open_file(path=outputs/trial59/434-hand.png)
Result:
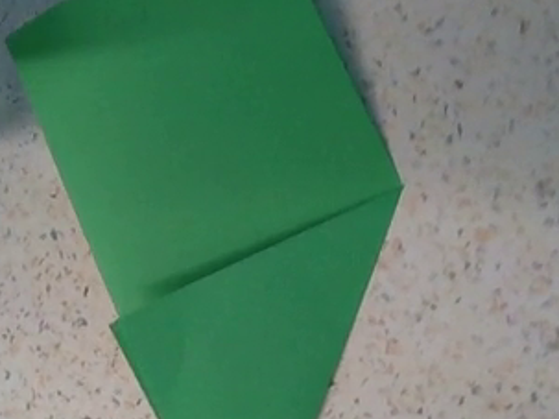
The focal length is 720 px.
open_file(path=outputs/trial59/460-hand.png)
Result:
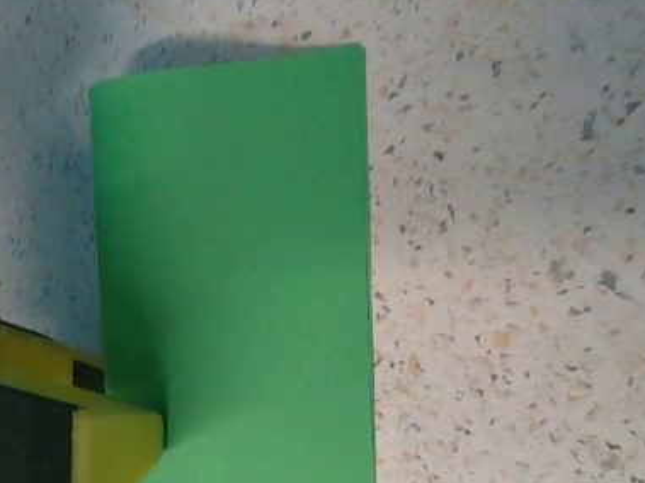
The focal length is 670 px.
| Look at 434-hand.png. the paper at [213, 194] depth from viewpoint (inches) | 9.1 |
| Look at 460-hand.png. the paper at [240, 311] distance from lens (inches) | 7.5 |
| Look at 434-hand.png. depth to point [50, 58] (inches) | 9.2 |
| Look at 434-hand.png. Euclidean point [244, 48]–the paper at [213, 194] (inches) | 1.9 |
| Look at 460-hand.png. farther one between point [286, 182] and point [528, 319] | point [286, 182] |
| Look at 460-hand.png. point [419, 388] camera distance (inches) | 6.3 |
